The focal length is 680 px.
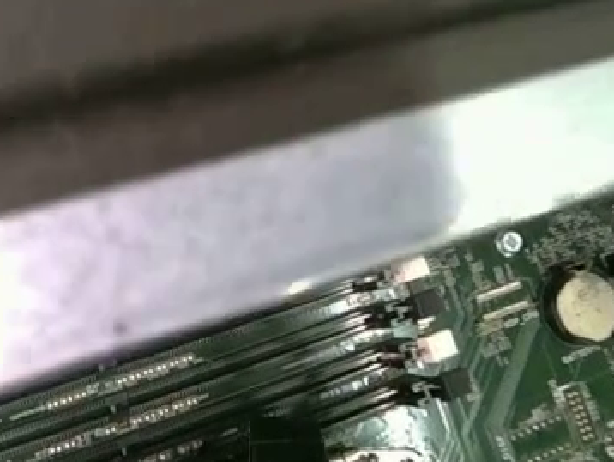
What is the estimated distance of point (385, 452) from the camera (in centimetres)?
18.3

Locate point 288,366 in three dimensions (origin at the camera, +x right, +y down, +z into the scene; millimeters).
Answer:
(-5, 35, 179)

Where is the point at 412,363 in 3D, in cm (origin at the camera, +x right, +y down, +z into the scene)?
(2.6, 3.3, 17.9)

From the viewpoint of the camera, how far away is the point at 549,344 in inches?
8.01

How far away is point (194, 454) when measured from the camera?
169 mm

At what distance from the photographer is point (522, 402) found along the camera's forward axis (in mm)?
198

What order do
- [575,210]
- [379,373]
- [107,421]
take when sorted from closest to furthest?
[107,421]
[379,373]
[575,210]

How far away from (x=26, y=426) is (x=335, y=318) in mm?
81

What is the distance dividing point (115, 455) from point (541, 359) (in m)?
0.119

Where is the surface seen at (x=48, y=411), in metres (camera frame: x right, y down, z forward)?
(-0.062, 0.043, 0.161)

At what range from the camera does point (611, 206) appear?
0.217 meters

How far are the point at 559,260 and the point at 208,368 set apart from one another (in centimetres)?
10.9

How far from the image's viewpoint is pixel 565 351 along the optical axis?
0.205 m

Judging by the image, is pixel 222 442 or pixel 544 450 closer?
pixel 222 442

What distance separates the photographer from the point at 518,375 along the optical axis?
0.653ft

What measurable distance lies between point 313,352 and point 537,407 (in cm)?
6.7

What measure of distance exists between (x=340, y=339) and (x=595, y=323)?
0.247ft

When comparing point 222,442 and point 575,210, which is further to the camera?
point 575,210

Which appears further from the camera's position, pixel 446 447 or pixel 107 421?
pixel 446 447

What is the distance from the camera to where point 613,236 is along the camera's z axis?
0.216 m

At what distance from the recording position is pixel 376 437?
0.602ft

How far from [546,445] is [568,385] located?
0.018m

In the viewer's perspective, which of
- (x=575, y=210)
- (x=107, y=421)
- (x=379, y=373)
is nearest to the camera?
(x=107, y=421)
